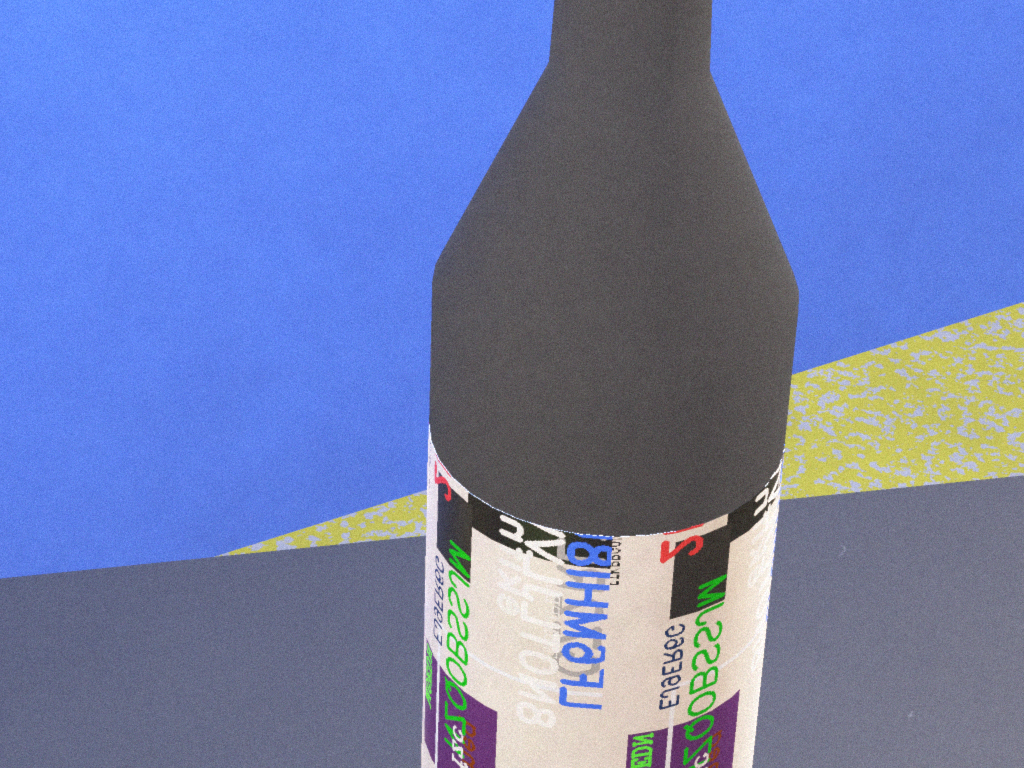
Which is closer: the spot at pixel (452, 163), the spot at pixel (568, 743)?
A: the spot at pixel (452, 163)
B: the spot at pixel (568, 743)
B

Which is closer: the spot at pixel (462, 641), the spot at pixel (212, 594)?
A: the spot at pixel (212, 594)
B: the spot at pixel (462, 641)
B

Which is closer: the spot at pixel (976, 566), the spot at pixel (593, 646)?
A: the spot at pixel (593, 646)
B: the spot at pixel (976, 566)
A

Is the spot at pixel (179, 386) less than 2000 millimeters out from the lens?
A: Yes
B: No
A

